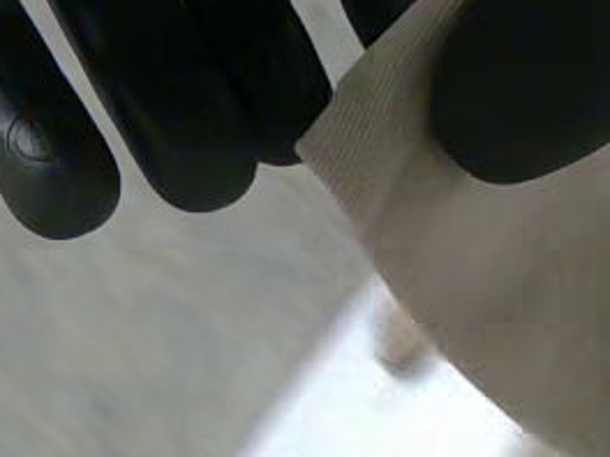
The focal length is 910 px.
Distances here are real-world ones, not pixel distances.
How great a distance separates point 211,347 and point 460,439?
0.867 ft

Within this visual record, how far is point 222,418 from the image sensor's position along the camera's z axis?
2.050ft

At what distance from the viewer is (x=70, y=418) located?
59.7 cm

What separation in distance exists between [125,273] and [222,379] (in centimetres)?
9.9

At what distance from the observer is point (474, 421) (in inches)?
15.57

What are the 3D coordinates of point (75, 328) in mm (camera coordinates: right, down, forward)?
(-152, 66, 598)

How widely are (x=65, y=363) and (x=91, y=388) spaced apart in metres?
0.02

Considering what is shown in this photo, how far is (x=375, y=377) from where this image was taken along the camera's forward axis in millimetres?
525

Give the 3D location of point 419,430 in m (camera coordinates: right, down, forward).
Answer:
(0.055, 0.097, 0.434)

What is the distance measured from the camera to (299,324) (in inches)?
25.22

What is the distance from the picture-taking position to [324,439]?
52.4 centimetres

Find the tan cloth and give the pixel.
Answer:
(578,285)

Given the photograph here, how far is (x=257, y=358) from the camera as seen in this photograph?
632 mm

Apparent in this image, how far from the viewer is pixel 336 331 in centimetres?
64.5
